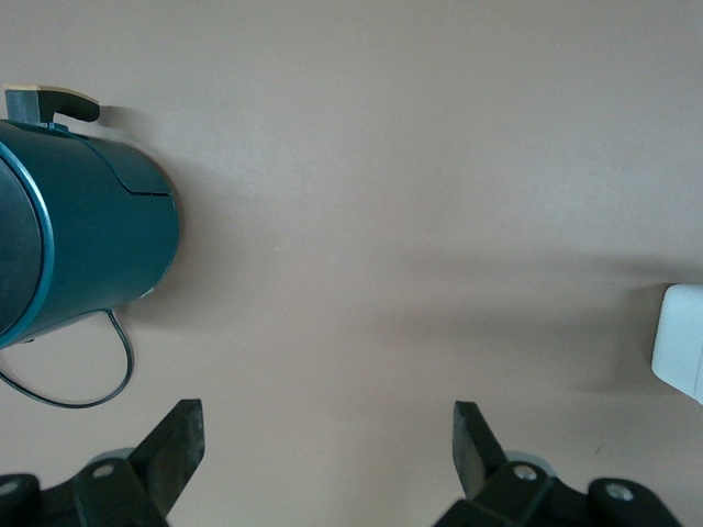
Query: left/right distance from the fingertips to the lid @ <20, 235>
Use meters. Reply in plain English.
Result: The left-right offset of the lid @ <20, 235> with respect to the end effector is 0.268 m to the left.
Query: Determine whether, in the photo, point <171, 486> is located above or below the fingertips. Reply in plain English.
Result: In the photo, point <171, 486> is below the fingertips.
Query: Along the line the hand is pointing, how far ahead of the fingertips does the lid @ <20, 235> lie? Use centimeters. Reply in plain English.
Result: Depth-wise, along the approach, the lid @ <20, 235> lies in front of the fingers by 19.2 cm.
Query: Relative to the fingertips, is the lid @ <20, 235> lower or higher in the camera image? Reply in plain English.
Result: In the camera image, the lid @ <20, 235> appears higher than the fingertips.
